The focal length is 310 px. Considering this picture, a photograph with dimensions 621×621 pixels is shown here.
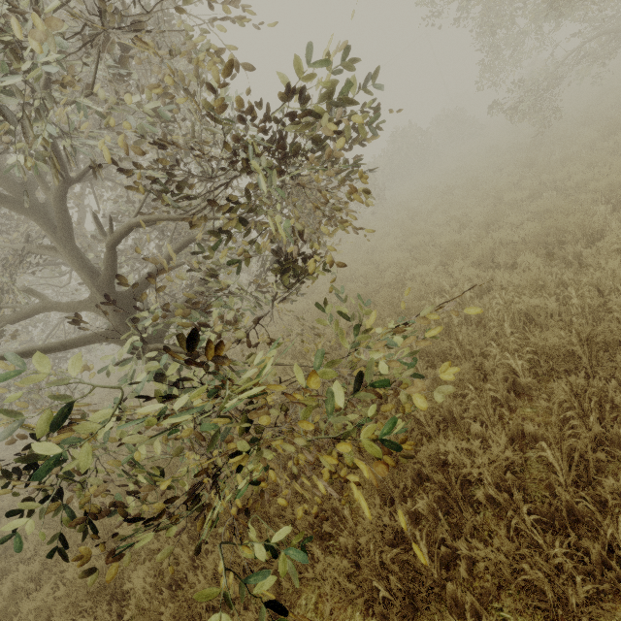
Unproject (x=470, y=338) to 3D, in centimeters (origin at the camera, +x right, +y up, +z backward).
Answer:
(229, -40, -446)

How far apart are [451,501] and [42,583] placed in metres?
6.88

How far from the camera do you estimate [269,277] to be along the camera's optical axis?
16906 mm

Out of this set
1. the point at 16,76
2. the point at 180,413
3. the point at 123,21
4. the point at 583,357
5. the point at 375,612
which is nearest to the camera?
the point at 180,413

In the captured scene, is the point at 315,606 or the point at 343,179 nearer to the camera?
the point at 343,179

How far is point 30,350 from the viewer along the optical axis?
450 cm

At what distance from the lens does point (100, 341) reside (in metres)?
5.20

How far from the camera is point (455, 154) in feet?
66.9

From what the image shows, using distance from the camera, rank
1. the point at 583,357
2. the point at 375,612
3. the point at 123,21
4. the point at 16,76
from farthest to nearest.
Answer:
the point at 123,21 → the point at 583,357 → the point at 375,612 → the point at 16,76

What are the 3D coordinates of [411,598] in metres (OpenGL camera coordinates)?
(0.87, -2.46, -2.66)

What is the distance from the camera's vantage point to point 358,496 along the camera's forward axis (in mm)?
1752

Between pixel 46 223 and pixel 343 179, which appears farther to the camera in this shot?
pixel 46 223

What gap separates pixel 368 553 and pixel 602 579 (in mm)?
1736

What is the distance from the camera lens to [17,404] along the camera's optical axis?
3715 millimetres

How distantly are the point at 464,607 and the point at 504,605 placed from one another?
32 centimetres

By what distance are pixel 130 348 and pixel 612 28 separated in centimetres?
1582

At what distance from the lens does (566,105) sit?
1550 cm

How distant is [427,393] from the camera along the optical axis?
4.67 meters

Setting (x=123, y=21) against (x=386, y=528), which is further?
(x=123, y=21)

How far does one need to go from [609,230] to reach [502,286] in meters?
1.97

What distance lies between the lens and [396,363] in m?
2.23

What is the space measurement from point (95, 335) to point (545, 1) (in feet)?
46.2

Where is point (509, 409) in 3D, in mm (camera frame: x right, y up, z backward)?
(2478, -1236, -3859)
